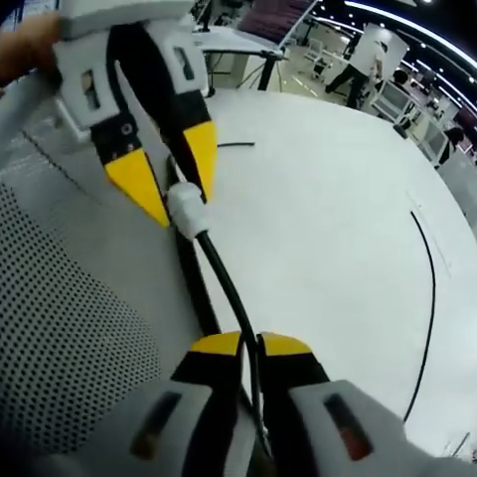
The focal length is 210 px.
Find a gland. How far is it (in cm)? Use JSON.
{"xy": [187, 204], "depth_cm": 9.9}
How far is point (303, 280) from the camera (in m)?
0.266
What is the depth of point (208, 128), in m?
0.100
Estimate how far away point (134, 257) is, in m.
0.224
